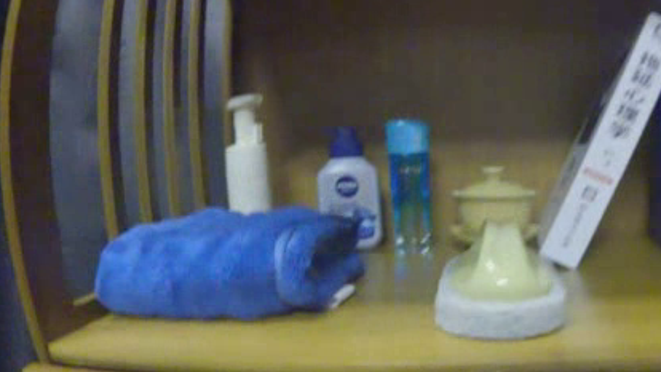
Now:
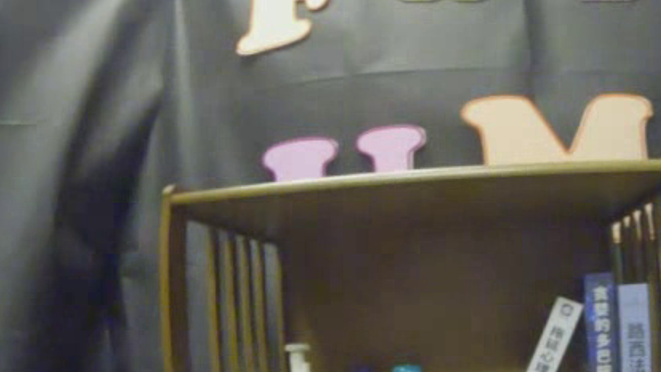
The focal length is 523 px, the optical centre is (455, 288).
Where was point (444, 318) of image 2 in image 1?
[460, 73]
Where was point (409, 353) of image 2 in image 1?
[412, 112]
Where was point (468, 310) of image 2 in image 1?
[495, 63]
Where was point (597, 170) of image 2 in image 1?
out of view
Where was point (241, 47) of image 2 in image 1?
out of view
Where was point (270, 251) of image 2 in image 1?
out of view
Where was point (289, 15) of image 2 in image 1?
out of view
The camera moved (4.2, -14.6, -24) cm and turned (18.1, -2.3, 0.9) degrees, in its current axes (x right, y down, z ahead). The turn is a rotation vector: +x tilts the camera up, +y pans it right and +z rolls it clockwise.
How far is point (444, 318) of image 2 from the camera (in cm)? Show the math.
Same point in image 1: (460, 73)
Lens distortion: too large to triangulate
Depth by eye ≈ 82.0 cm
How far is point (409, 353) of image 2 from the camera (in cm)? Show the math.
Same point in image 1: (412, 112)
Lens distortion: too large to triangulate
Depth by eye ≈ 82.1 cm
